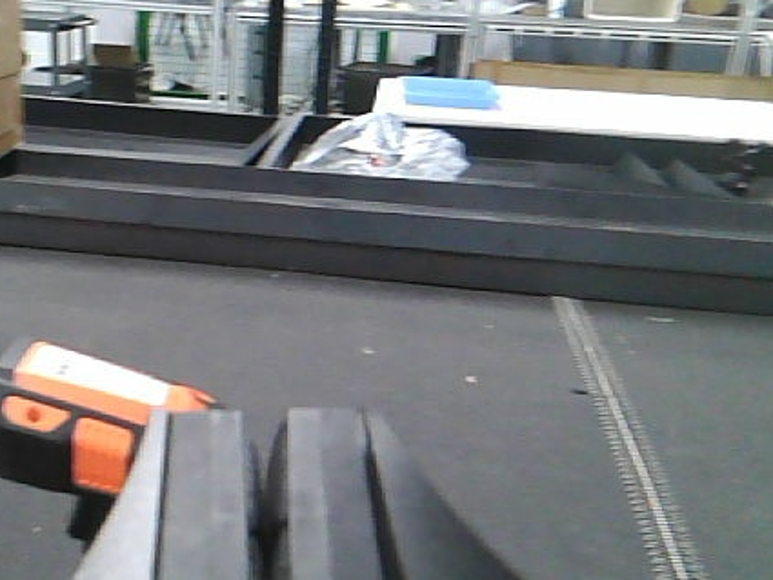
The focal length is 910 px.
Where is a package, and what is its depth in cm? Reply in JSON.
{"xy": [375, 142], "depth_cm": 166.3}
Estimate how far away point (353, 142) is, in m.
1.675
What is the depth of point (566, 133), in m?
1.839
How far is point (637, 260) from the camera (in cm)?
91.5
